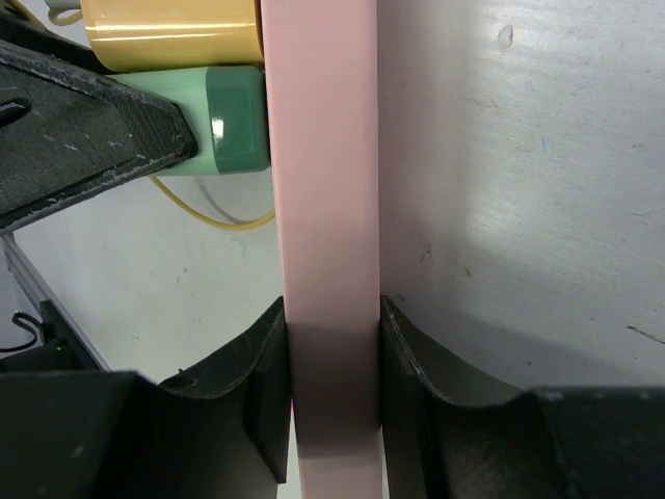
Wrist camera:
(1) Hey, which is nearer the camera, the spot at (x=582, y=218) or the spot at (x=481, y=296)?
(A) the spot at (x=582, y=218) (B) the spot at (x=481, y=296)
Solution: (A)
(2) Can you tell how far the spot at (x=417, y=271) is from the camera?
(A) 9cm (B) 13cm
Solution: (B)
(3) How far back from the lens is the spot at (x=156, y=304)?
(A) 29cm (B) 45cm
Solution: (A)
